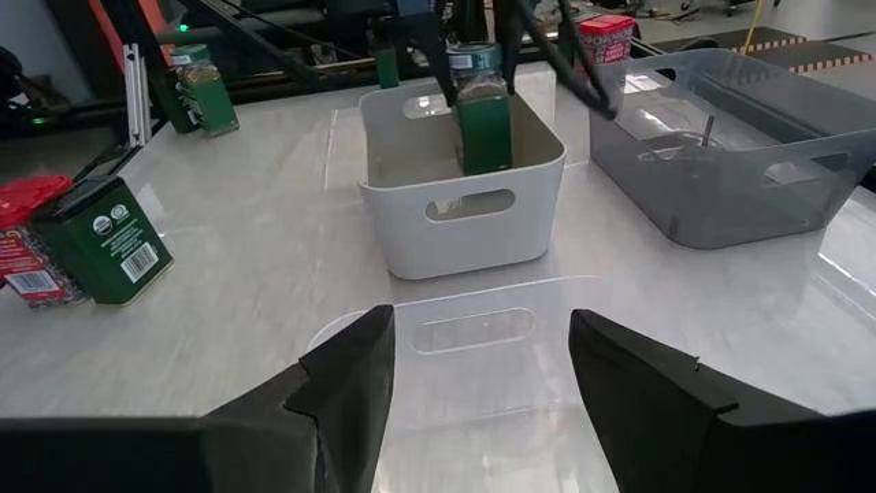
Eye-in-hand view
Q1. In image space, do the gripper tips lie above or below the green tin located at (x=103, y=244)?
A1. Below.

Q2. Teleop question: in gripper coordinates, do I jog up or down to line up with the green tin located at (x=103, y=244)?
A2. Down.

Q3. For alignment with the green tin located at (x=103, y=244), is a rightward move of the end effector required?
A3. No.

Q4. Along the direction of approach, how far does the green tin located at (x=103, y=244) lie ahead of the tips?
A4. Approximately 20.2cm.

